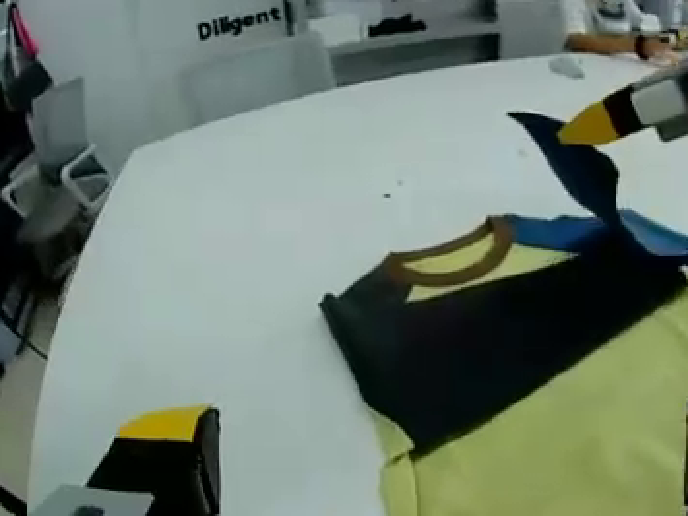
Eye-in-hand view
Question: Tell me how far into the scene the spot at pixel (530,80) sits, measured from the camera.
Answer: 87.1 cm

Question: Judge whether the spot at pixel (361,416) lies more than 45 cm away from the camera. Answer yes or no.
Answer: No

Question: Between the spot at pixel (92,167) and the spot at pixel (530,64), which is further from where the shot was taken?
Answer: The spot at pixel (92,167)

